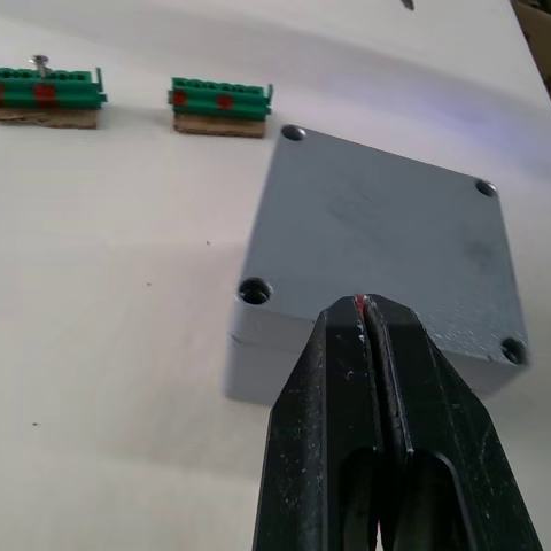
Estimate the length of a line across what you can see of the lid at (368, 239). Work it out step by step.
Physical size ≈ 7.6 cm
Endpoints: (258, 213), (513, 275)
Size in the image = √((513 - 258)² + (275 - 213)²) = 262 px
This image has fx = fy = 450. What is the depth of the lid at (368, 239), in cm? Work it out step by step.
Distance = focal length · physical size / size in the image = 450 · 7.6 / 262 = 13.1 cm
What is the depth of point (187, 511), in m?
0.125
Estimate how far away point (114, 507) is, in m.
0.122
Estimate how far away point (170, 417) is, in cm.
13.9
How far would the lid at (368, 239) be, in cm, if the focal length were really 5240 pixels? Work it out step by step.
Distance = focal length · physical size / size in the image = 5240 · 7.6 / 262 = 152.0 cm
